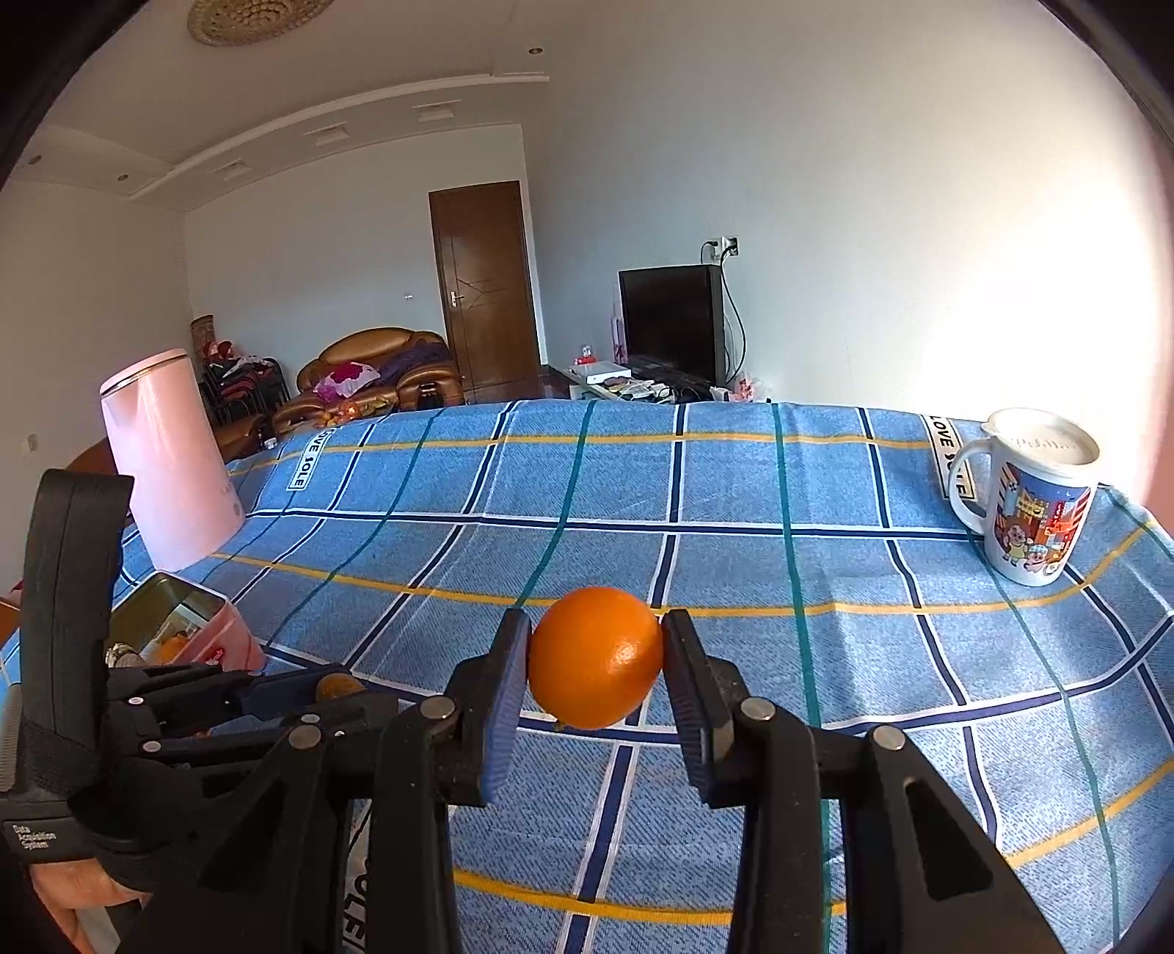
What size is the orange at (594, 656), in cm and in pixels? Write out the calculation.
Physical size ≈ 3.3 cm
Endpoints: (540, 622), (648, 691)
Apparent size = √((648 − 540)² + (691 − 622)²) = 128 px
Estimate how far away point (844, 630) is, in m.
0.198
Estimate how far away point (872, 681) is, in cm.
16.7
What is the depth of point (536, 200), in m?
3.446
